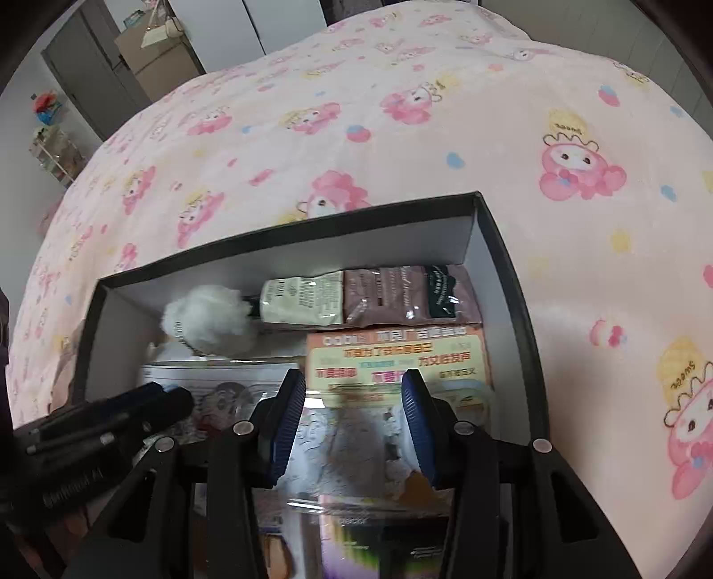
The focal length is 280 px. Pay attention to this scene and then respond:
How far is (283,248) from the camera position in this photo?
14.6cm

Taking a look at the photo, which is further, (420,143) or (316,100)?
(316,100)

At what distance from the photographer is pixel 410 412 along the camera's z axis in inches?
3.95

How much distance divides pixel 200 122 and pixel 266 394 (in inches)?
18.57

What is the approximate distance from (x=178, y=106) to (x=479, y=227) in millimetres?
833

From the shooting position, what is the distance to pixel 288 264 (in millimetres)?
157

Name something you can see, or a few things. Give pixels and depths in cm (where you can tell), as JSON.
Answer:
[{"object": "orange printed card pack", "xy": [397, 356], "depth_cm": 15.2}, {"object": "cream printed tube", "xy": [303, 297], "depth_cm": 15.9}, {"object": "clear-wrapped flat pack", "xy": [214, 388]}, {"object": "pink cartoon-print blanket", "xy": [401, 147], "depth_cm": 22.7}, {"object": "brown foil pouch", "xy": [410, 292], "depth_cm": 15.2}]

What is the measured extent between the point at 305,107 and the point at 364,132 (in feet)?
0.526

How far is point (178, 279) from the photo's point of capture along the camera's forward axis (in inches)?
6.39

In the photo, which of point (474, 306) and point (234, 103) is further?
point (234, 103)

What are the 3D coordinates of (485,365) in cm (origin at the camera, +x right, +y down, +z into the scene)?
(7.4, 3.4, 13.9)

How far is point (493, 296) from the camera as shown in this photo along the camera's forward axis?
0.122m

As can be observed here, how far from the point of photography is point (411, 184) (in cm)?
21.8

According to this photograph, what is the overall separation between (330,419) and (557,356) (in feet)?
0.469

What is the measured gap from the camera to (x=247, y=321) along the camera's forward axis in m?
0.157

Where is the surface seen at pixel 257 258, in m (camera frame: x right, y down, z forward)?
(-0.055, -0.027, 0.151)

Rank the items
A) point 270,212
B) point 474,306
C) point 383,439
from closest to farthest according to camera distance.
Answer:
point 383,439 < point 474,306 < point 270,212

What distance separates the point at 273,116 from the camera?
0.335 m
